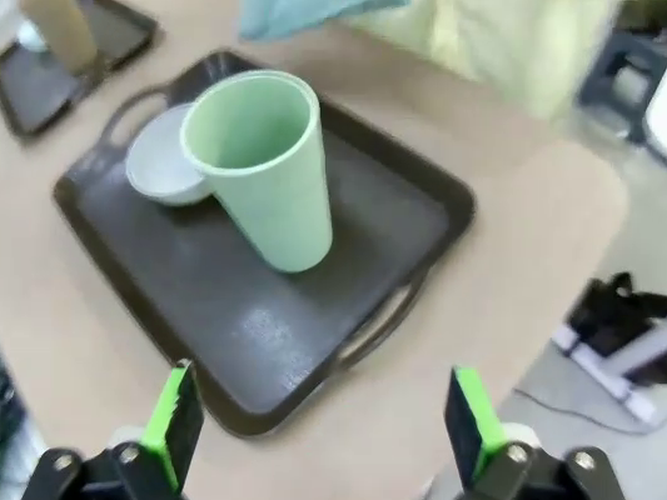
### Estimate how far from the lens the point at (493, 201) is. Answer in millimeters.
Depth: 406 millimeters.

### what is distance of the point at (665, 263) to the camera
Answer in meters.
Roughly 1.248 meters from the viewpoint.

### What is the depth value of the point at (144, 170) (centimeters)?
The depth is 42.1 centimeters.

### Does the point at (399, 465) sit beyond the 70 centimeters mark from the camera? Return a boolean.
False

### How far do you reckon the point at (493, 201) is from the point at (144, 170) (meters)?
approx 0.341 meters

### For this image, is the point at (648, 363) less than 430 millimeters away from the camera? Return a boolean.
False

